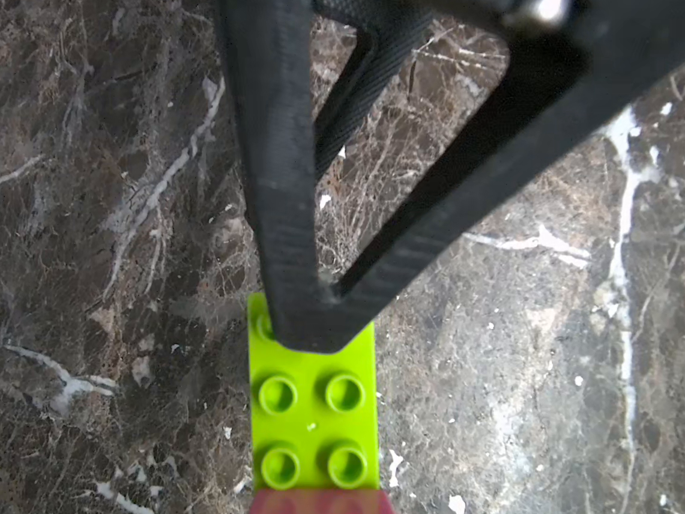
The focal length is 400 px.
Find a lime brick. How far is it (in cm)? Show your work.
Position in the image: (313, 392)
Opposite edges: (250, 393), (376, 389)
Apparent size = √((376 - 250)² + (393 - 389)²) = 126 px
Physical size ≈ 3.1 cm
Distance from the camera = focal length × physical size / apparent size = 400 × 3.1 / 126 = 9.8 cm
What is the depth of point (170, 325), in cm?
23.2
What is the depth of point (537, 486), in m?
0.217
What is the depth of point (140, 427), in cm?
23.1
